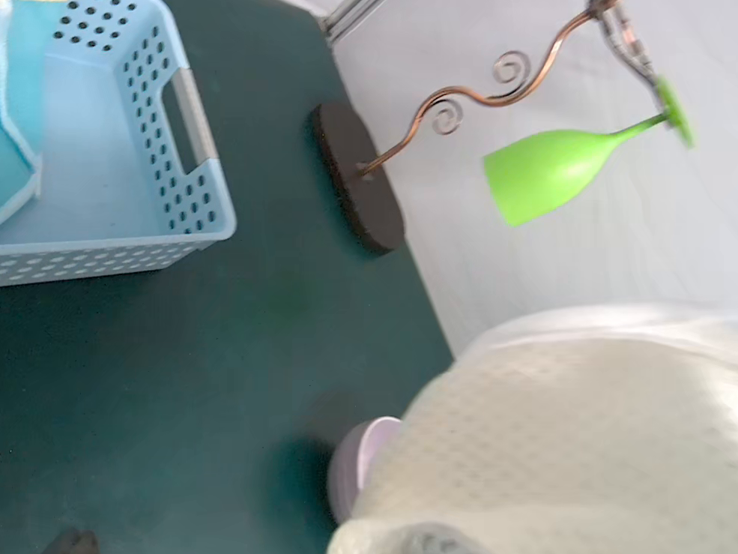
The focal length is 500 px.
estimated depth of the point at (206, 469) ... 378 millimeters
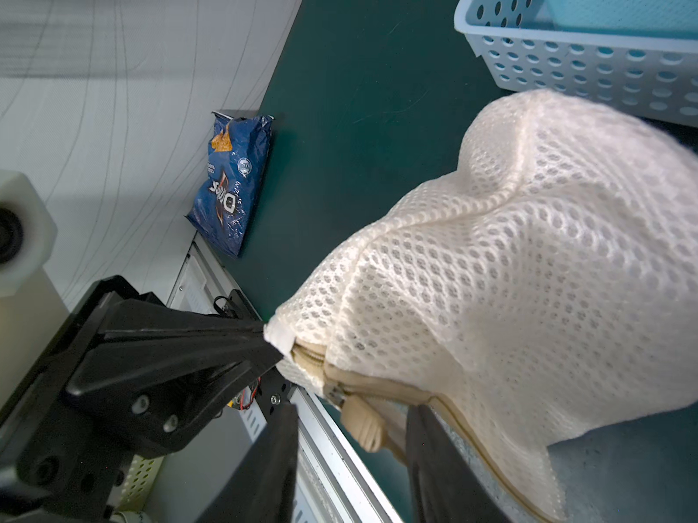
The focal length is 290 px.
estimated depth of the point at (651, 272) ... 91 millimeters
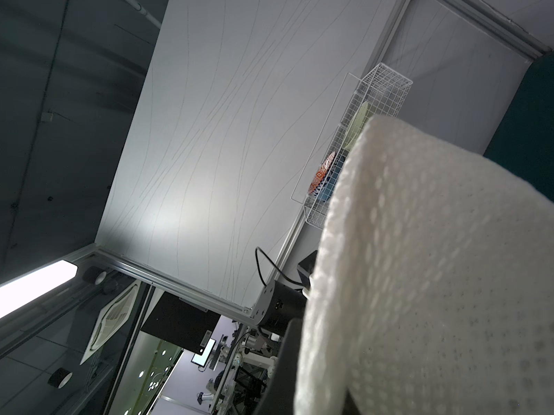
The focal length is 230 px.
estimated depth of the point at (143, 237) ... 776 millimeters
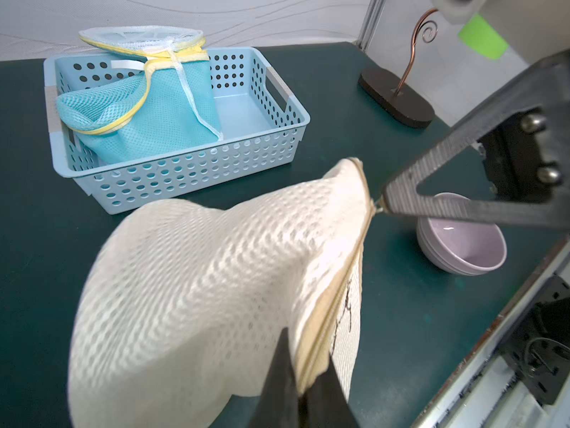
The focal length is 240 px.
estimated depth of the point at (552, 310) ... 299 millimeters
